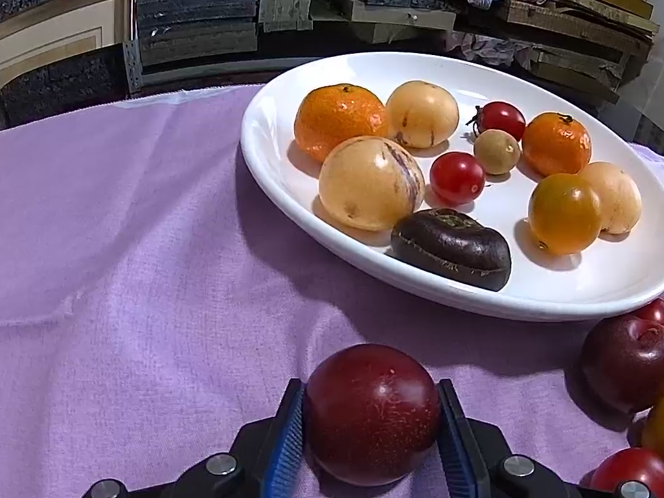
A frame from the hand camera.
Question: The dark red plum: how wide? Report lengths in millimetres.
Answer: about 36 millimeters

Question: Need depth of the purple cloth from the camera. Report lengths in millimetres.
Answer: about 151 millimeters

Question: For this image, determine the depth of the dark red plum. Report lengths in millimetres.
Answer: about 95 millimeters

